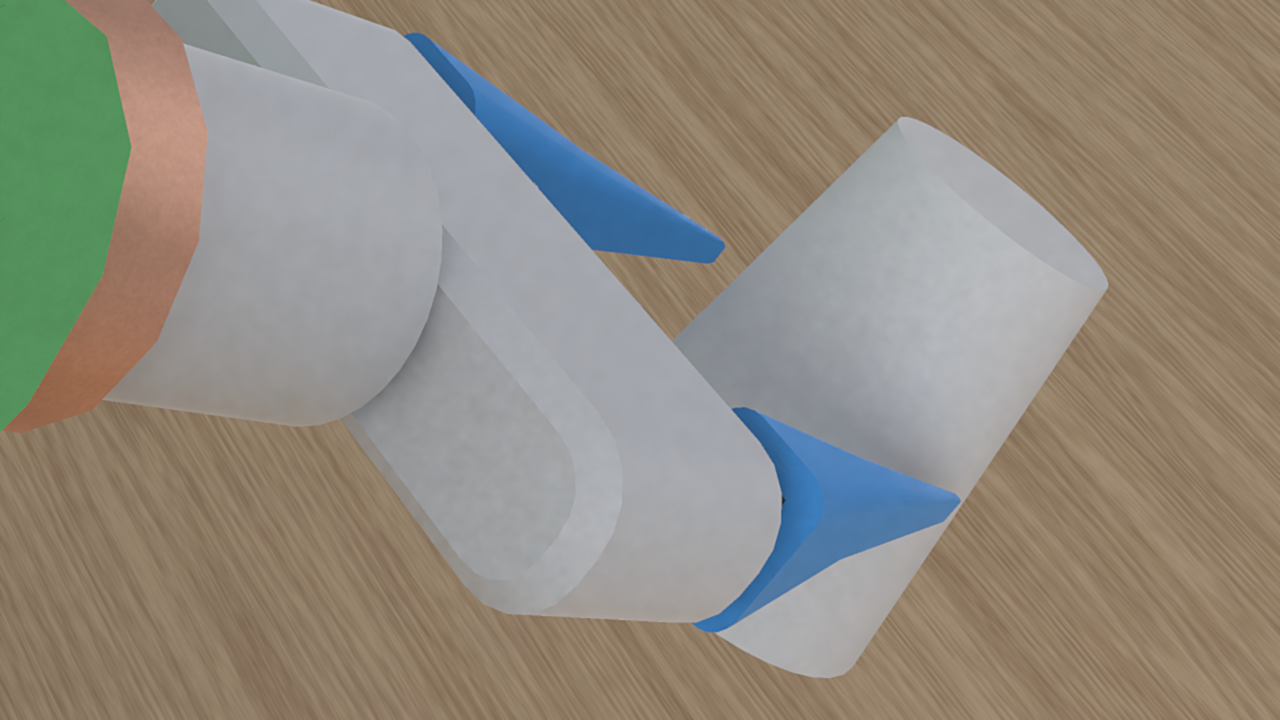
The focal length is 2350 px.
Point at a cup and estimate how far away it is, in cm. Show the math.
Pixel: (894, 353)
Opposite edges: (711, 302), (976, 481)
Apparent span = √((976 - 711)² + (481 - 302)²) = 320 px
Physical span ≈ 7.0 cm
Distance = focal length · physical span / apparent span = 2350 · 7.0 / 320 = 51.4 cm
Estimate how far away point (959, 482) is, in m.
0.51
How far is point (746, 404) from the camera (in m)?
0.50
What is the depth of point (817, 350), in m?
0.49
